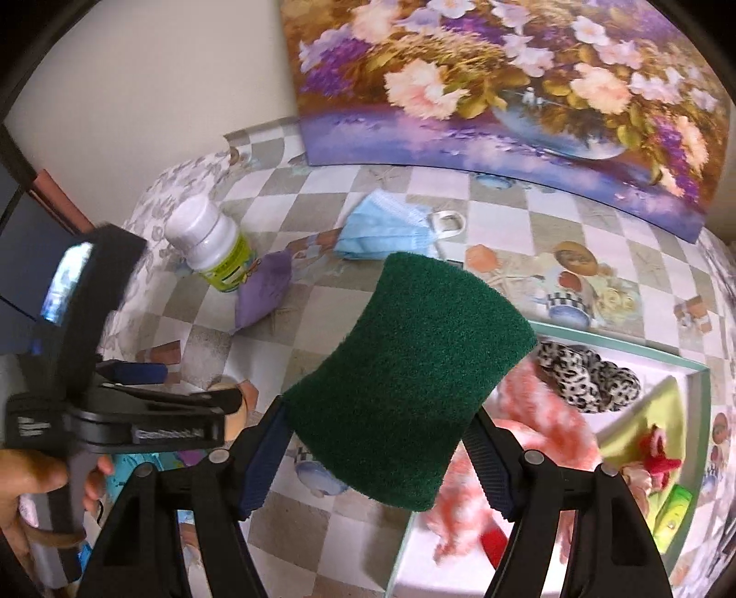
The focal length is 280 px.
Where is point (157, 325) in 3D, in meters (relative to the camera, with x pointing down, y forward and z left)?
(0.002, 0.275, 0.266)

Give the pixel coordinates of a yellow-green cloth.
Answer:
(644,428)

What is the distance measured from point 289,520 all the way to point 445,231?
29.0cm

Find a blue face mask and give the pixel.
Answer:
(387, 226)

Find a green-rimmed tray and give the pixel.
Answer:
(690, 364)

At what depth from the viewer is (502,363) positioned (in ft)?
0.318

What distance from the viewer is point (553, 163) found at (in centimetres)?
23.3

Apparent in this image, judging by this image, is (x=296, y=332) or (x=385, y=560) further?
(x=296, y=332)

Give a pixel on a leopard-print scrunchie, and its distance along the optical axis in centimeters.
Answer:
(584, 373), 13.8 centimeters

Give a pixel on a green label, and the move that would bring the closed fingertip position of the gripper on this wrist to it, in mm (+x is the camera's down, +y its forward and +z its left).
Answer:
(227, 267), offset (-86, 95, 130)

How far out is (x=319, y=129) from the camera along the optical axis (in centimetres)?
28.3

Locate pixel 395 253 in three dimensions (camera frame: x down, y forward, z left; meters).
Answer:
(-0.031, 0.123, -0.010)

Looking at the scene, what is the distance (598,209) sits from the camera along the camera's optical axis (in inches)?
9.31

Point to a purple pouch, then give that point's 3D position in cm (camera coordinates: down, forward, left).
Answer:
[265, 288], at (-3.0, 22.6, 9.1)

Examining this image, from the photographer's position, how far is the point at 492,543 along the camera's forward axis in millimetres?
120

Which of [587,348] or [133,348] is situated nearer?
[587,348]

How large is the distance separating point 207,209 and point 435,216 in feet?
0.620

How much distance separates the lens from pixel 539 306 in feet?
0.690

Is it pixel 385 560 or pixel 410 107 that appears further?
pixel 410 107

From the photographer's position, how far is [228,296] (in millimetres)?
269

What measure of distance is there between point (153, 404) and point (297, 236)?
8.86 inches

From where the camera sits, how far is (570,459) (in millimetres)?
123

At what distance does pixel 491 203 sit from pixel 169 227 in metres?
0.309
